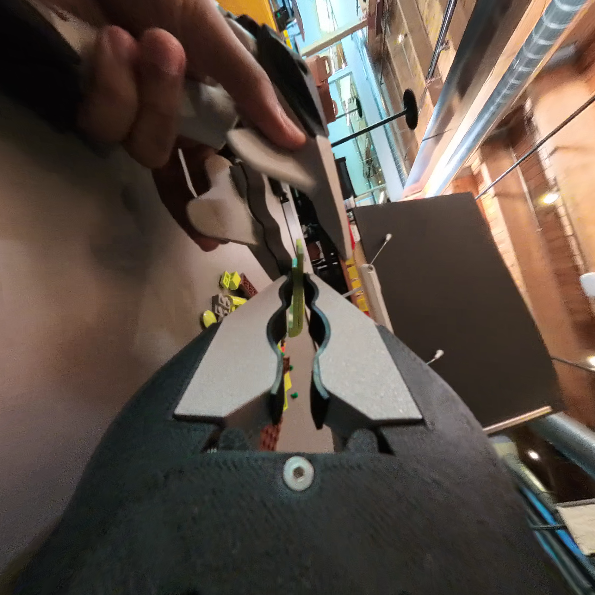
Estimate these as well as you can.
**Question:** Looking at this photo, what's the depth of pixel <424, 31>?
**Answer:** 4484 millimeters from the camera.

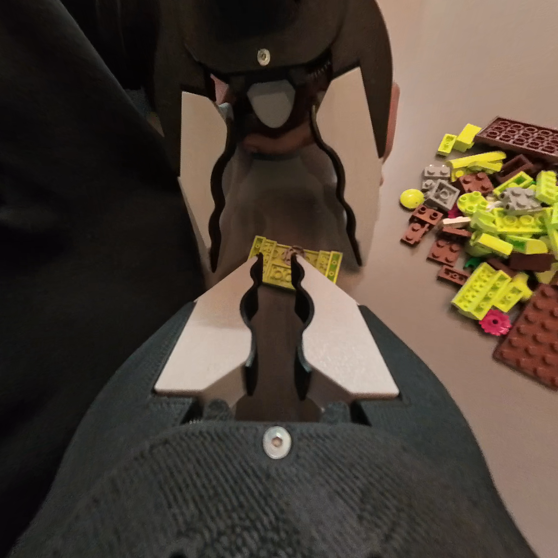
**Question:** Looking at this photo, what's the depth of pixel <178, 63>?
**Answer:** 111 millimeters from the camera.

